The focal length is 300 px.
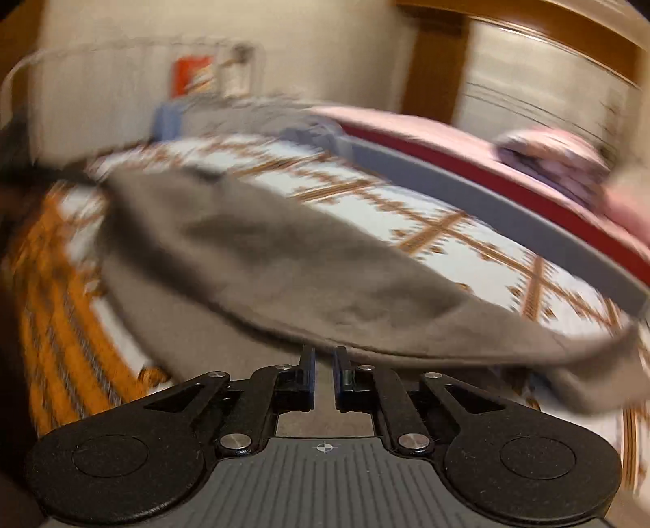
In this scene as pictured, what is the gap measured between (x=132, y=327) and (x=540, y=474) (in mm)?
280

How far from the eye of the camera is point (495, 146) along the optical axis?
3.525ft

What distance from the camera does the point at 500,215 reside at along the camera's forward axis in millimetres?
968

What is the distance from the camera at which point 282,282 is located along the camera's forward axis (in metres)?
0.28

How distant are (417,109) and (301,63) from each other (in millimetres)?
1985

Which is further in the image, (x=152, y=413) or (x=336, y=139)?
(x=336, y=139)

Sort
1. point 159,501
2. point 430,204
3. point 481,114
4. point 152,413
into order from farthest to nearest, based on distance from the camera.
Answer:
point 481,114 → point 430,204 → point 152,413 → point 159,501

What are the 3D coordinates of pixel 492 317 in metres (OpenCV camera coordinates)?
(0.153, 0.032, 0.245)

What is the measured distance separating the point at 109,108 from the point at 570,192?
8.962 ft

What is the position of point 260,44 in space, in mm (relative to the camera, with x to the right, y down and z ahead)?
(-578, -2092, 2011)

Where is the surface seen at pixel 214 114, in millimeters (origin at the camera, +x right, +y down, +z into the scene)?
(-769, -1158, 1760)

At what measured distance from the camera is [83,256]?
29.5 centimetres

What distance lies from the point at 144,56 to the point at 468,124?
3.56 meters

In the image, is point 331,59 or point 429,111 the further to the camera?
point 429,111

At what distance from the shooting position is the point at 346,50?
2.71 m

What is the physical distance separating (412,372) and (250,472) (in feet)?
0.58

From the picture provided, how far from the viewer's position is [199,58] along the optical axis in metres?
1.62

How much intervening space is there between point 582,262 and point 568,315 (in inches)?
29.13

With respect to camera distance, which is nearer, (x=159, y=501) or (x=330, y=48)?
(x=159, y=501)

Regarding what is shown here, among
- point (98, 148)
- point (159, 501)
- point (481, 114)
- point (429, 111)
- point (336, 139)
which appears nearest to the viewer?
point (159, 501)

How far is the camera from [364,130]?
1254mm

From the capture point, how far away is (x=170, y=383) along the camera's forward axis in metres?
0.19

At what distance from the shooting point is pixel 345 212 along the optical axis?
0.49 metres
